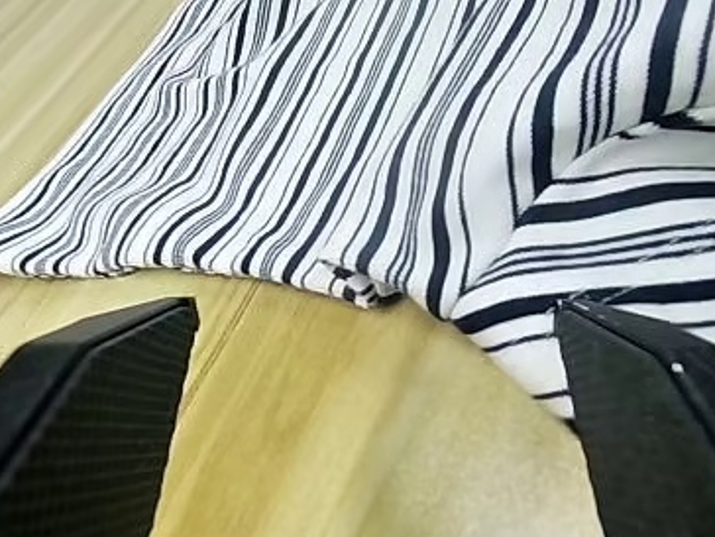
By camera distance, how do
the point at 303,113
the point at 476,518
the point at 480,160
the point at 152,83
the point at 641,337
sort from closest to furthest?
the point at 641,337
the point at 476,518
the point at 480,160
the point at 303,113
the point at 152,83

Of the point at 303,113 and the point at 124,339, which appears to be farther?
the point at 303,113

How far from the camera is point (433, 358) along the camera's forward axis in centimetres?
13.7

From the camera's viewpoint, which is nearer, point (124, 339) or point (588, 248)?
point (124, 339)

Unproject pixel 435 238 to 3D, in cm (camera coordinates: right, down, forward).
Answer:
(2.0, -0.7, 14.8)

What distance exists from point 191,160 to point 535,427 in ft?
0.576

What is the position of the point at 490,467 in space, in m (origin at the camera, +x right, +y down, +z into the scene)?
(0.027, 0.040, 0.118)

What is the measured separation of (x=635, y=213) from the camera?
126 millimetres

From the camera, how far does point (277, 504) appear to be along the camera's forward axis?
0.445 ft

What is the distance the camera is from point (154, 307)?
0.092 meters

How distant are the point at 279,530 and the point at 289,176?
0.110 meters

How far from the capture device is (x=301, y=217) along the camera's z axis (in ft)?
0.600

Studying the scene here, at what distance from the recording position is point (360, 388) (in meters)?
0.142

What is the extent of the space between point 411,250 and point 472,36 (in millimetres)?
80

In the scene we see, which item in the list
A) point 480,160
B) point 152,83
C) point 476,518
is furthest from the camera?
point 152,83

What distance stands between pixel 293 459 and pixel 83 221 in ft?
0.526

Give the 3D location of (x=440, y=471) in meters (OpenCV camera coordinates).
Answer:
(0.018, 0.042, 0.122)

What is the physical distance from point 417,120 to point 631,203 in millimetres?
72

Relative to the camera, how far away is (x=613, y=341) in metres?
0.075

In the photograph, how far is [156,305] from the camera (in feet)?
0.308

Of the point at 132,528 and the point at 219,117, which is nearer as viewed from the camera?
the point at 132,528

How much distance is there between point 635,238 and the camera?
0.410ft

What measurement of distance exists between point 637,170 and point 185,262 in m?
0.138
